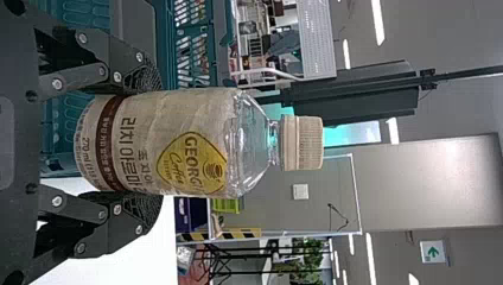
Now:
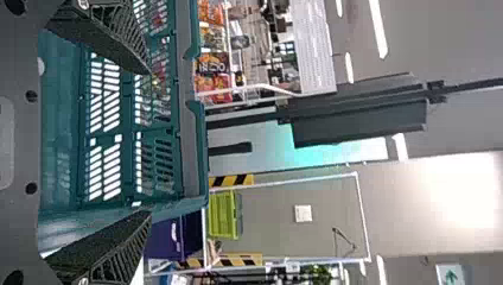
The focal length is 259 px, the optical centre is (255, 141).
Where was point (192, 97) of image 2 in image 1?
[228, 77]
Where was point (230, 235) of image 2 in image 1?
[233, 210]
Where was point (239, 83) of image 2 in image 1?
[245, 67]
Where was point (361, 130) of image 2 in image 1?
[358, 113]
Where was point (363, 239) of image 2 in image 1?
[356, 214]
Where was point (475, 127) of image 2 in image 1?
[462, 114]
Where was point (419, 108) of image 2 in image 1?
[411, 94]
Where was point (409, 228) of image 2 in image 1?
[398, 205]
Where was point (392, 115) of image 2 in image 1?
[386, 100]
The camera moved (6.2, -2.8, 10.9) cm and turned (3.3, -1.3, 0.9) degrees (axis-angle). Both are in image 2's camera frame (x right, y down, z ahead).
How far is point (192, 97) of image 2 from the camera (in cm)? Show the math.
Match in image 1: (228, 77)
Lens distortion: small
With the camera's turn undone = (228, 77) rotated by (-3.3, 1.3, -0.9) degrees = (233, 93)
Parallax in x = 233 - 192 = 41 px
Pixels from centre = 233 - 255 = -22 px
Depth = (focal length * move right - pixels from centre * move ahead) / parallax = (259 * 6.2 - (-22) * 10.9) / 41 = (1605.8 - (-239.8)) / 41 = 1845.6 / 41 = 45.0 cm
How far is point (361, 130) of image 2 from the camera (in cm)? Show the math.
Match in image 1: (358, 113)
Lens distortion: small
With the camera's turn undone = (358, 113) rotated by (-3.3, 1.3, -0.9) degrees = (364, 126)
Parallax in y = 126 - 130 = -4 px, too small to triangulate
Depth ≈ 141.1 cm
